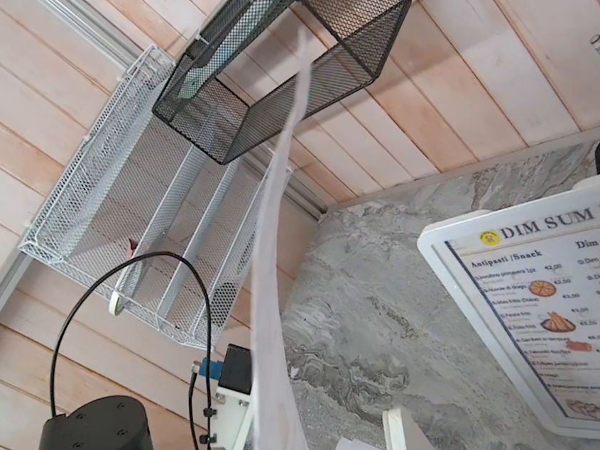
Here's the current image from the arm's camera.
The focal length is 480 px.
- the spot at pixel column 94, row 260 distance from lens: 26.3 inches
- the spot at pixel column 229, row 230 depth: 31.0 inches
- camera depth of the spot at pixel column 425, row 379: 22.4 inches
- lens-to-spot at pixel column 410, row 225 distance: 29.4 inches
- depth to the spot at pixel column 552, row 337: 14.3 inches
- the spot at pixel column 500, row 328 observed depth: 15.1 inches
- camera-to-spot at pixel column 446, row 70 distance: 25.0 inches
